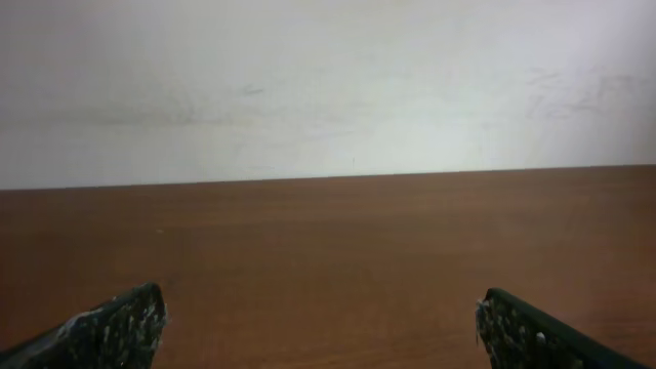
Point (454, 220) and point (321, 297): which of them is farther from the lens?
Of the pair point (454, 220) and point (321, 297), the one farther out is point (454, 220).
What distance is point (153, 85) from the camera at (inches)?
Looking through the camera, point (153, 85) is about 21.7 inches away.
How far back from the lens is point (280, 204) (inches)?
The distance between the lens and point (280, 204) is 22.3 inches.
